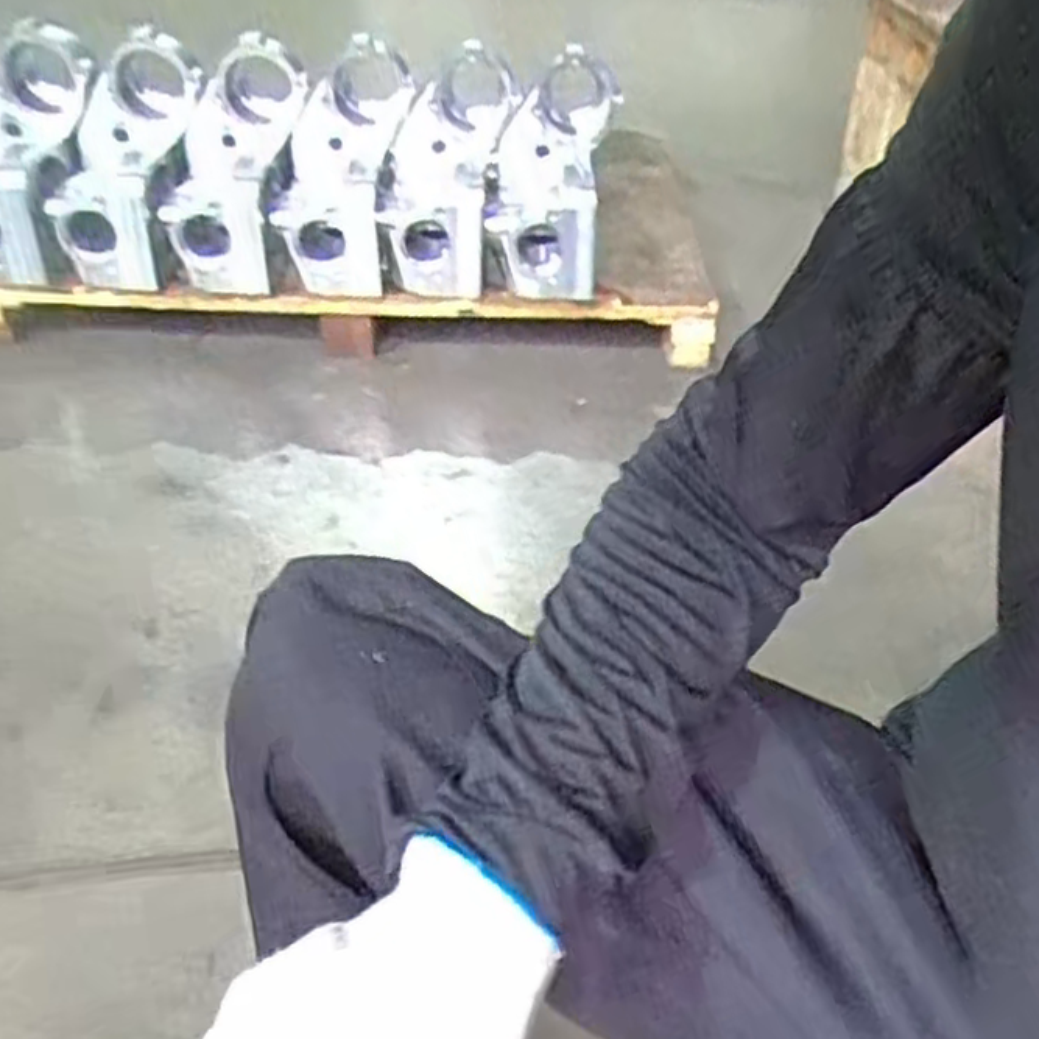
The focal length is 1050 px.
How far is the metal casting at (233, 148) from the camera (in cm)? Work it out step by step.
Edge pixels: (256, 32), (206, 293)
Real span ≈ 41.8 cm
Span in pixels = √((256 - 206)² + (293 - 32)²) = 266 px
Depth = focal length × real span / span in pixels = 1050 × 41.8 / 266 = 165.0 cm
